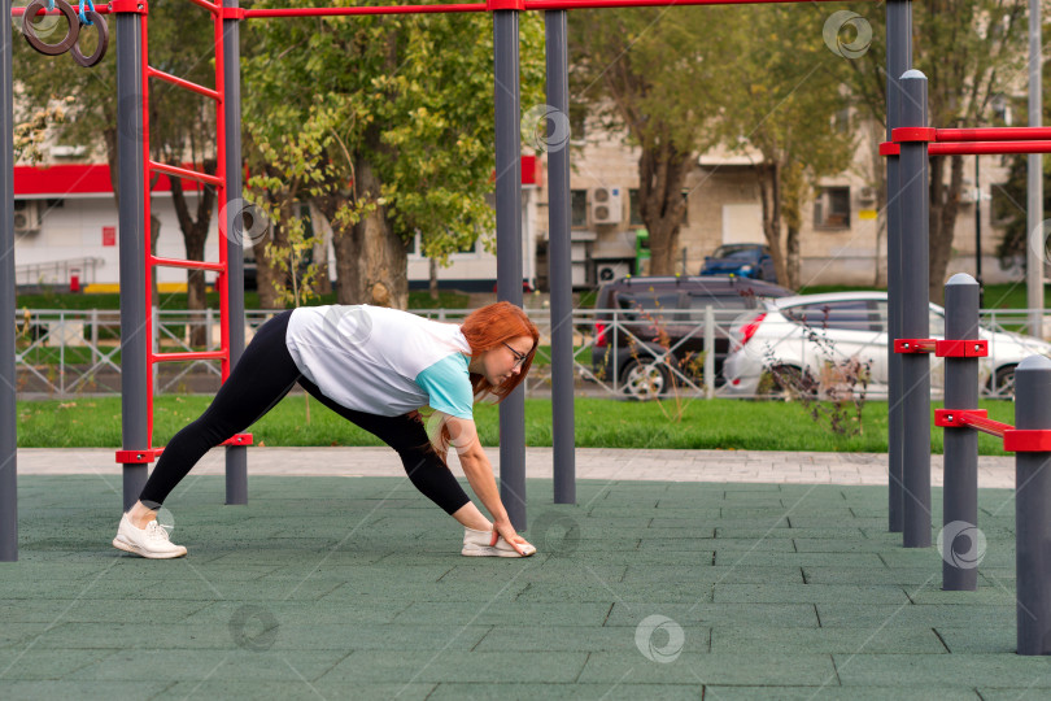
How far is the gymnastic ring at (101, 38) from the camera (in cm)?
598.4
